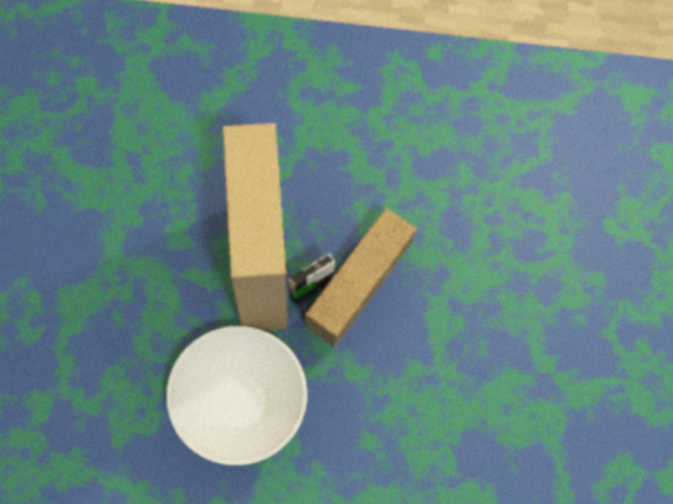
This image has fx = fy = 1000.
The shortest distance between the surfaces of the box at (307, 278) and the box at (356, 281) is 6 mm.
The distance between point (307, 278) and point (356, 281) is 52 mm.
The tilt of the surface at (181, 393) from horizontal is 52 deg.
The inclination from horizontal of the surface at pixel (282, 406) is 46 deg.
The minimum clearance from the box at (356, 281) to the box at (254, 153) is 18 mm.
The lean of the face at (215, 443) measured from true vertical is 42 deg.
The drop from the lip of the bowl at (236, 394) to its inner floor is 45 mm.
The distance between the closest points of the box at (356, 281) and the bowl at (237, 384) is 36 mm.
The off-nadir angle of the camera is 18 deg.
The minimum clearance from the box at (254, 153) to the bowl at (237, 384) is 6 mm.
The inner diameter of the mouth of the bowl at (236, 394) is 129 mm.
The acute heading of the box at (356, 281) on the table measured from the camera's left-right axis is 54 deg.
